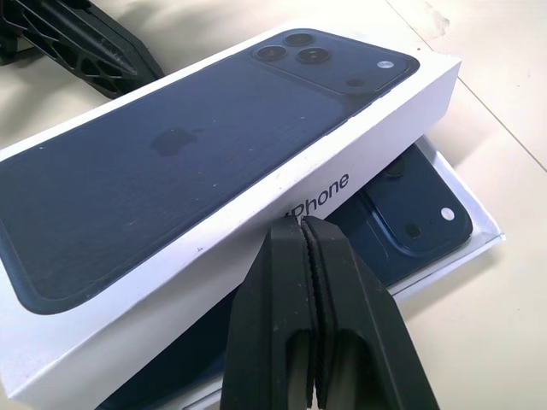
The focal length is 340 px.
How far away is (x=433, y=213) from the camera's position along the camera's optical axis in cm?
14.7

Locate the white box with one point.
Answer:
(467, 246)

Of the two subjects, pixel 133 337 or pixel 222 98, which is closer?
pixel 133 337

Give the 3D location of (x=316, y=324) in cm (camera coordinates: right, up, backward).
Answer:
(0.9, -2.2, -6.1)

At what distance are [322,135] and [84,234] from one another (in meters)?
0.07

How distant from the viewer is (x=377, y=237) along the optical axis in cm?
14.1

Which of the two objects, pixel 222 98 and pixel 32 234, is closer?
pixel 32 234

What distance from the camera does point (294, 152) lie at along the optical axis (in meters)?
0.10

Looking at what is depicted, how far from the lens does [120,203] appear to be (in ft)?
0.31

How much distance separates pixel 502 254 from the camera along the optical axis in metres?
0.15

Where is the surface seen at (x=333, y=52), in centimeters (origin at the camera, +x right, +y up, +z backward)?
(2.8, 6.7, -14.7)

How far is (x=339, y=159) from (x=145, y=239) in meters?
0.06

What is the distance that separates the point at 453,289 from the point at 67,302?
0.14m

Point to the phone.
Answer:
(410, 213)

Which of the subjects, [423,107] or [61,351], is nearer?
[61,351]

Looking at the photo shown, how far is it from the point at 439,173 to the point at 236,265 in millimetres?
123

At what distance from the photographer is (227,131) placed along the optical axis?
11.3 centimetres

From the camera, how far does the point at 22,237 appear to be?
0.291 feet

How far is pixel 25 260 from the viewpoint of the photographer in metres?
0.08
